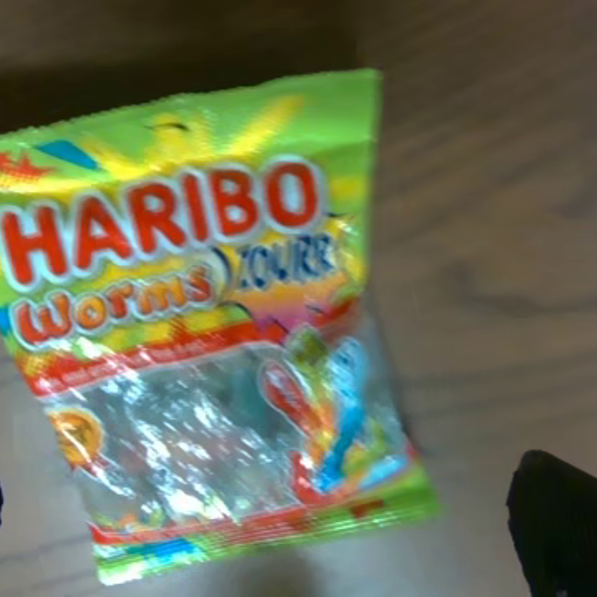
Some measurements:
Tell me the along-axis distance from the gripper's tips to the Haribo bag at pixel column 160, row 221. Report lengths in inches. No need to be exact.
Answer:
4
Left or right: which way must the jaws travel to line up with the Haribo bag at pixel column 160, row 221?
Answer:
left
